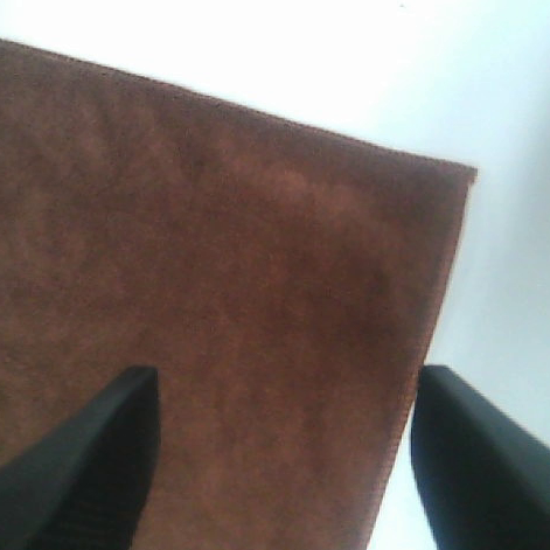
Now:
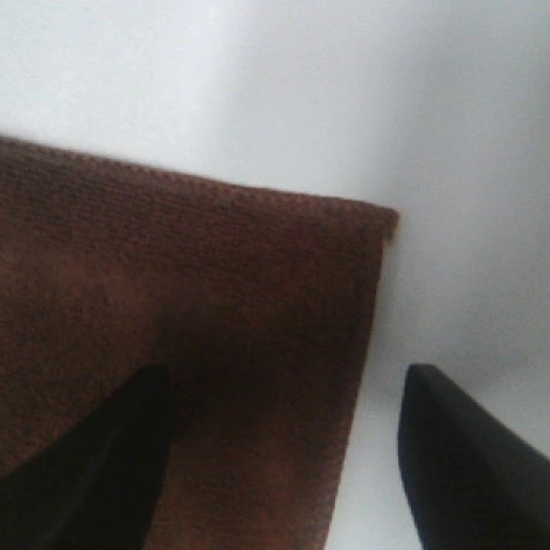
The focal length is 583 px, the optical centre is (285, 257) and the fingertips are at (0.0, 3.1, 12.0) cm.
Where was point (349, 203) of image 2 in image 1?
[442, 161]
